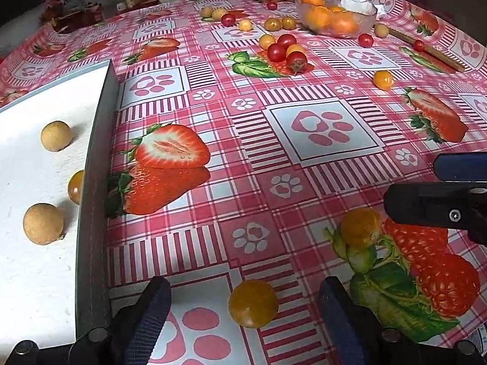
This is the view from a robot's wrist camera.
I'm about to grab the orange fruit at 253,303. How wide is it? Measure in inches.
0.8 in
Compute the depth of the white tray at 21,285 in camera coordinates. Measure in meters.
0.122 m
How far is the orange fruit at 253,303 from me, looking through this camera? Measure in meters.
0.106 m
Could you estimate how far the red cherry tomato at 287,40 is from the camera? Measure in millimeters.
269 mm
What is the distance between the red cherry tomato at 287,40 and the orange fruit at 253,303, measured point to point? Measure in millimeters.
288 mm
